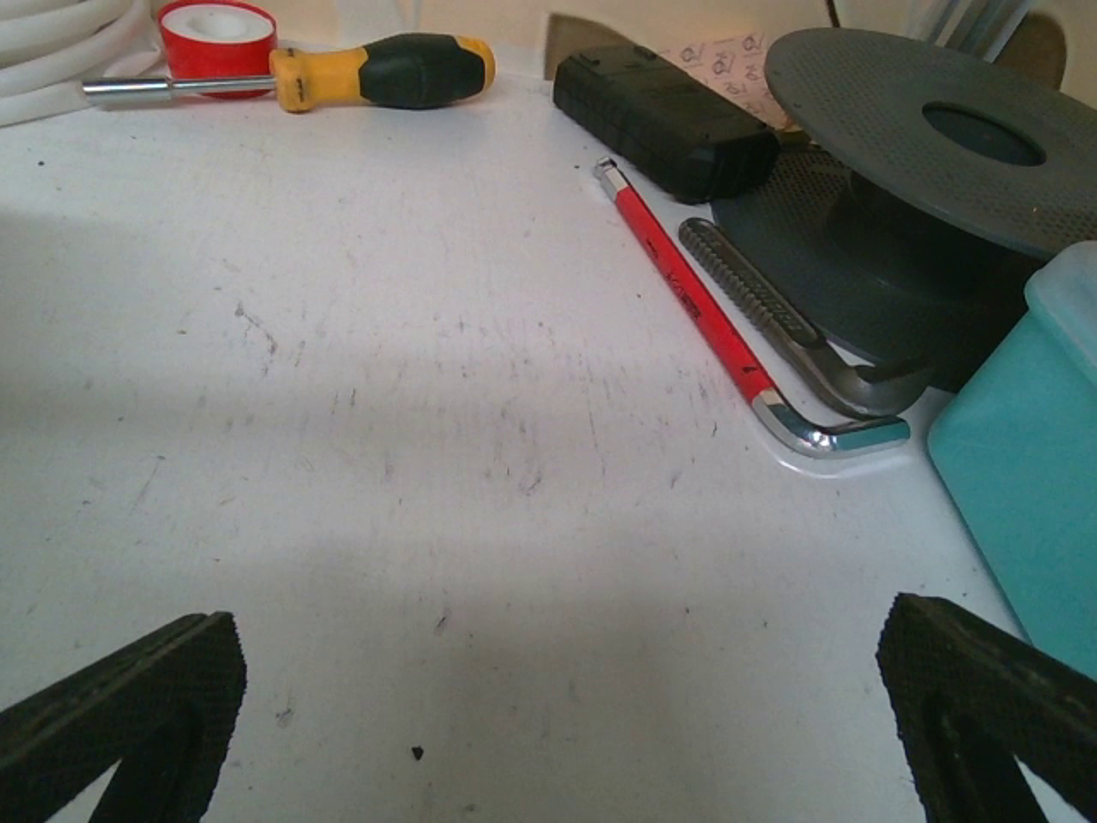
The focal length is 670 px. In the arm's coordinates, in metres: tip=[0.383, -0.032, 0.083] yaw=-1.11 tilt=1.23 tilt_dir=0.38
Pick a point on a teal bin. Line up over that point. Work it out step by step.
Teal bin: pixel (1015, 438)
Going straight down, the gripper lands at: (483, 773)
Gap right in the image ≈ 0.150 m
Gap up in the image ≈ 0.092 m
Image right, in the arm's axes = (cos(yaw), sin(yaw)) = (cos(-1.11), sin(-1.11)) = (0.445, -0.896)
Image up, in the arm's axes = (-sin(yaw), cos(yaw)) = (0.896, 0.445)
Move = gap right · image right + gap up · image up = 0.150 · (0.445, -0.896) + 0.092 · (0.896, 0.445) = (0.149, -0.093) m
Goal = tip + move = (0.383, -0.032) + (0.149, -0.093) = (0.532, -0.125) m
Length of the move = √(0.149² + (-0.093)²) = 0.176 m
Already lined up (within 0.02 m)? 0.176 ≥ 0.02, so no
